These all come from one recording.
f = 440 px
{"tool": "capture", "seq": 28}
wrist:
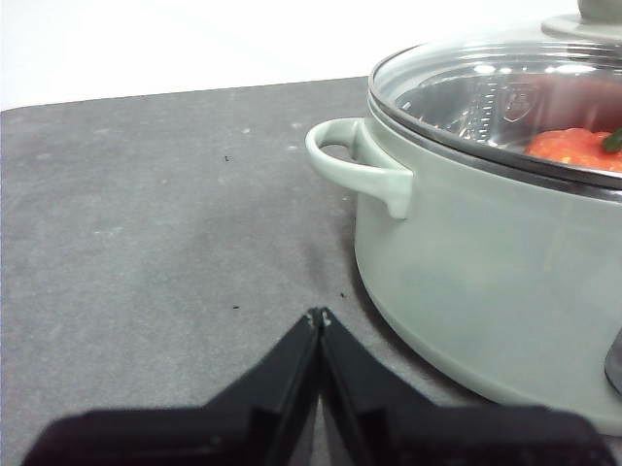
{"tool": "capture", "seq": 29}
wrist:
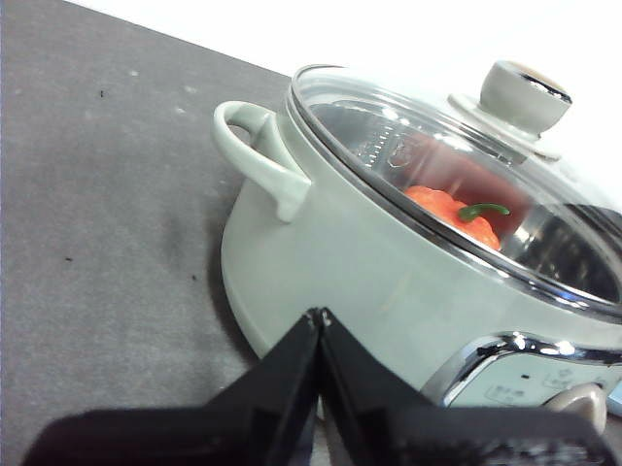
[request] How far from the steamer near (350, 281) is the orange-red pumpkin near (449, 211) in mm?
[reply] approx. 126 millimetres
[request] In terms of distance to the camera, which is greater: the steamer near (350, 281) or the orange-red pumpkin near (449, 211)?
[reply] the orange-red pumpkin
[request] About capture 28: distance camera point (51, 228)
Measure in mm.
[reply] approx. 392 millimetres
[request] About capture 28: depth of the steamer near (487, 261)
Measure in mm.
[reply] approx. 180 millimetres
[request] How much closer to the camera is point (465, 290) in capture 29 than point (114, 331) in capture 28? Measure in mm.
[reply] 114 millimetres
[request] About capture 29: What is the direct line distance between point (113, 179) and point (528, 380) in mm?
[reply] approx. 312 millimetres
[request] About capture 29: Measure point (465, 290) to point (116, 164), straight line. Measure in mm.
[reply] approx. 303 millimetres
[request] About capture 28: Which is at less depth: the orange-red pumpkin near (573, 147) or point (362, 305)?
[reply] the orange-red pumpkin near (573, 147)
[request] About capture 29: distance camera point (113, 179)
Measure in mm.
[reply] approx. 345 millimetres
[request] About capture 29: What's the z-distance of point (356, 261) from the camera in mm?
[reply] approx. 189 millimetres
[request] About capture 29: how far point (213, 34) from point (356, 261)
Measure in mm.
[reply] approx. 654 millimetres
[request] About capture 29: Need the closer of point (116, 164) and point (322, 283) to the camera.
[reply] point (322, 283)
